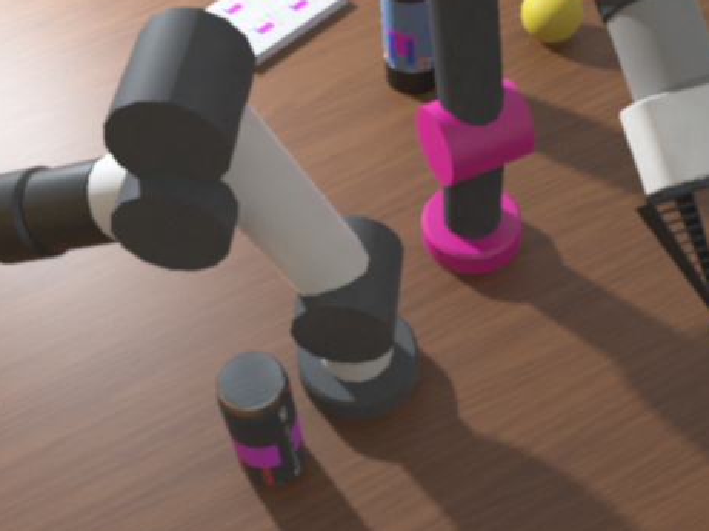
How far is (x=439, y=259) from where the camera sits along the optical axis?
43.95 inches

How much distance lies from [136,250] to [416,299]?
1.266 ft

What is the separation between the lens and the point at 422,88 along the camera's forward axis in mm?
1289

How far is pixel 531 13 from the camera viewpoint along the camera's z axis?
4.263 feet

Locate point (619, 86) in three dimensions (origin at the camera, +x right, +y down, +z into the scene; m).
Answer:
(0.346, -0.233, 1.280)

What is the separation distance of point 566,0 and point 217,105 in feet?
2.366

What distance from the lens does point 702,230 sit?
2.077 feet

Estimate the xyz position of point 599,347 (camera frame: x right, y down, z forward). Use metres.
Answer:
(0.258, 0.086, 1.046)

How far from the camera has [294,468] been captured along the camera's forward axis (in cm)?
96.8

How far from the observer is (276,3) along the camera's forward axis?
4.617 feet

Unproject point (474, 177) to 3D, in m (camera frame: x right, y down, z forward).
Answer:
(0.124, -0.090, 1.018)

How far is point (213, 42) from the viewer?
0.741 m

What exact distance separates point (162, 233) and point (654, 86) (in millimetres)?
386

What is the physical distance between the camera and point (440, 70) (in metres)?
0.942

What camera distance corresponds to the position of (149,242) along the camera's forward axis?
0.795 metres
